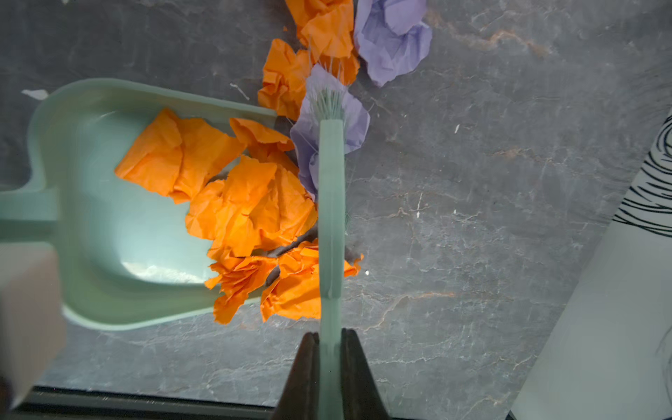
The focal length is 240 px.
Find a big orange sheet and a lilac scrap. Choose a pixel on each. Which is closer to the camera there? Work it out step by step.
Big orange sheet: pixel (180, 152), depth ~ 15.4 cm
Lilac scrap: pixel (393, 35), depth ~ 19.7 cm
Compare the depths: 15.4 < 19.7
Answer: big orange sheet
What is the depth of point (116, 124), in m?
0.150
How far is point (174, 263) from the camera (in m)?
0.179
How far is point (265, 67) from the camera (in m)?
0.169
